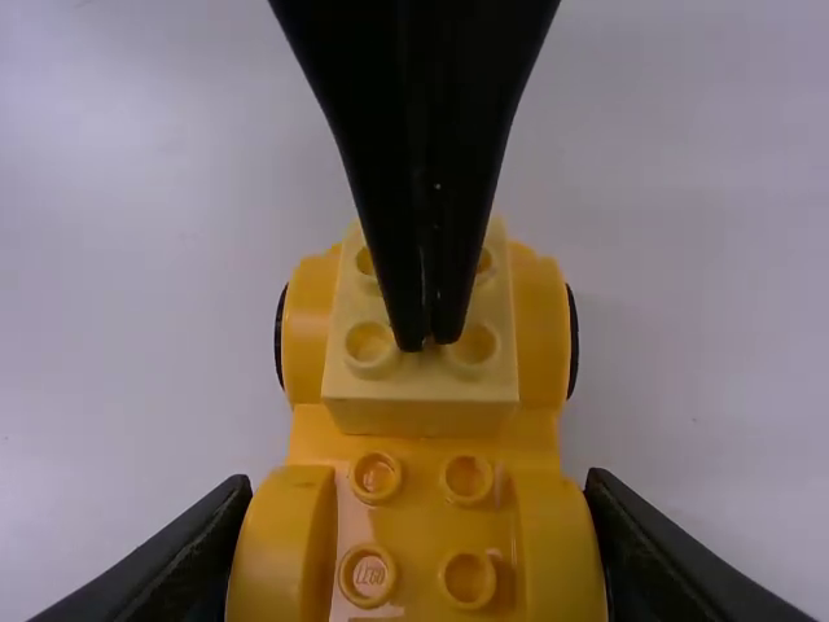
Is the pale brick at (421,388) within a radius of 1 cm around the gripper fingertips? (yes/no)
No
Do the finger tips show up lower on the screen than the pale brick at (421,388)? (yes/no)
Yes
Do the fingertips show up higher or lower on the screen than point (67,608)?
Higher
